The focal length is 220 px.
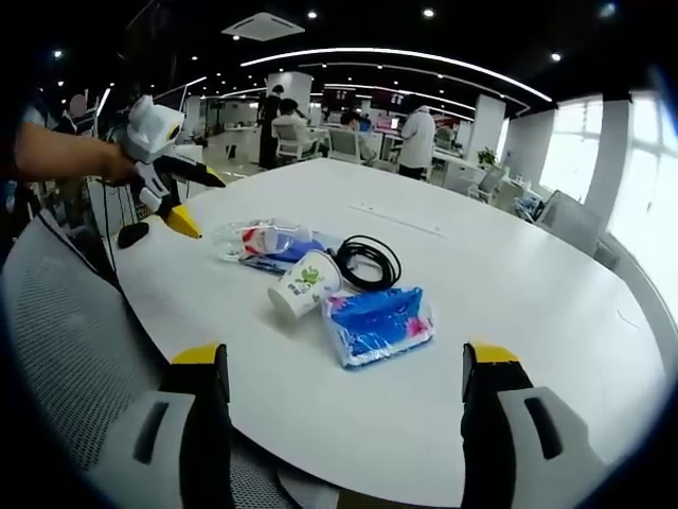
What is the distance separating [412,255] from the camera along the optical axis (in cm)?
45.7

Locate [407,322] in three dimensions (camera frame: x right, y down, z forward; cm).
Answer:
(8.5, 9.7, 28.0)

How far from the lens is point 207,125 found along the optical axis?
4.54 meters

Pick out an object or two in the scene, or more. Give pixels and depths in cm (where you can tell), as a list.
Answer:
- mesh chair (63, 318)
- big white table (509, 309): 33.4 cm
- vent (263, 25)

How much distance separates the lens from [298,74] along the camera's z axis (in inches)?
187.37

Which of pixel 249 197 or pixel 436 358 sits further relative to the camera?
pixel 249 197

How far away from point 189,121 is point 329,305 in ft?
22.05

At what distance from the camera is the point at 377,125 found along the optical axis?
3128mm

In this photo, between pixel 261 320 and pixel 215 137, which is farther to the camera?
pixel 215 137

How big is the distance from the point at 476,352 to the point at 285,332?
0.751 ft

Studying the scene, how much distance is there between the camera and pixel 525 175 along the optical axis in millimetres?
3421

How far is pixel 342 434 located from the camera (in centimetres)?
16.1

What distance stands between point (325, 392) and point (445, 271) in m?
0.33

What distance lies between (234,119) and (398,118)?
14.659ft

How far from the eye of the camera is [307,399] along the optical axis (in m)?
0.19

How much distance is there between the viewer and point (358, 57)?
394.7 cm

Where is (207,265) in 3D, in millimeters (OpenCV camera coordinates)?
(-240, 28, 341)

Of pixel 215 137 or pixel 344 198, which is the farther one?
pixel 215 137
